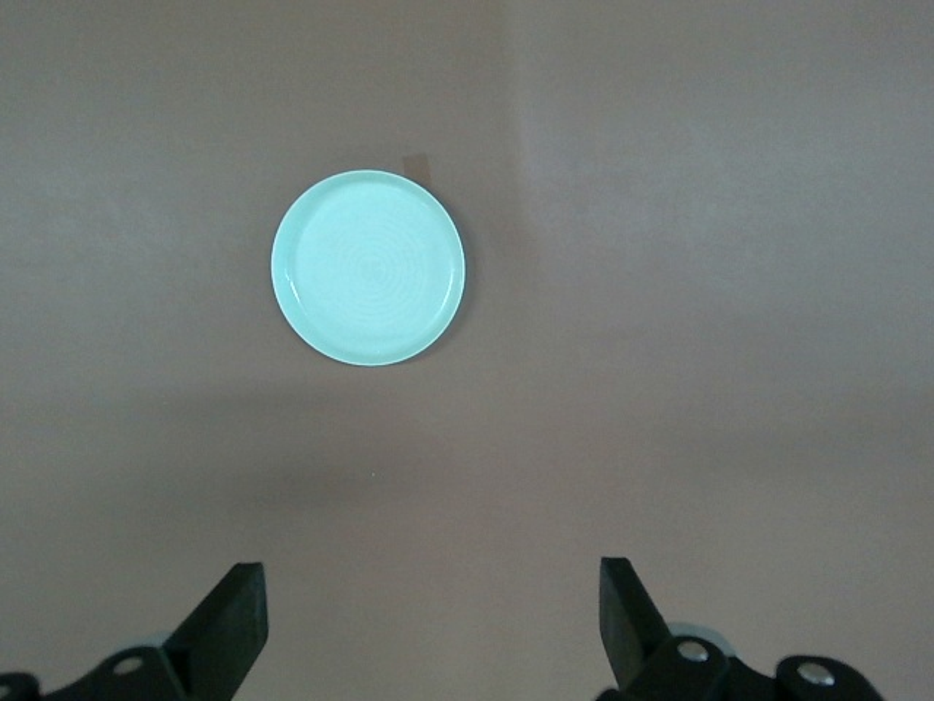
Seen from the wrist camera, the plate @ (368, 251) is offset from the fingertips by 9.1 centimetres left.
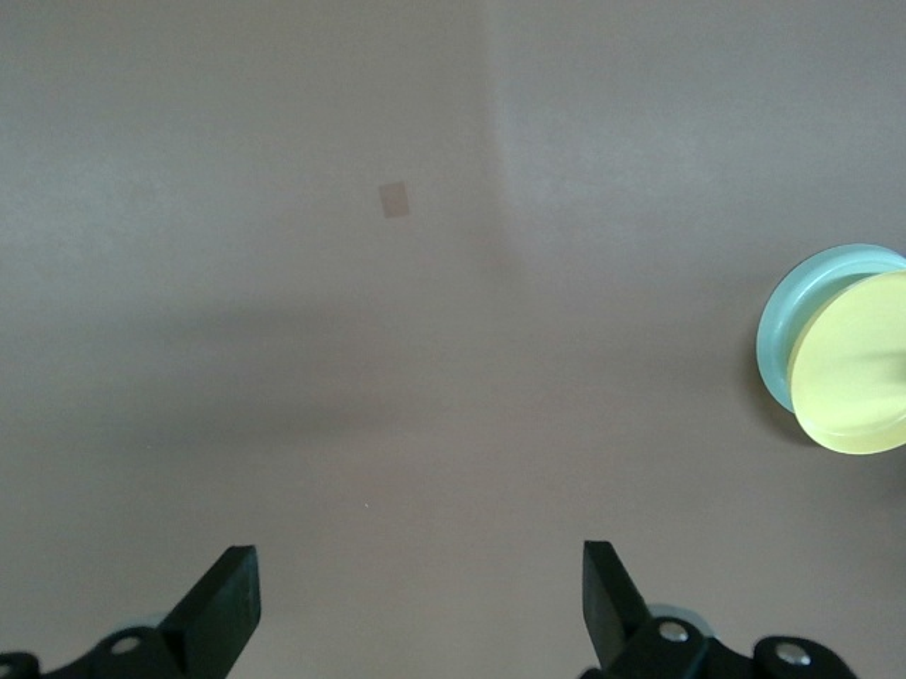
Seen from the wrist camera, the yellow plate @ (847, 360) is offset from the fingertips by 33.6 centimetres right.
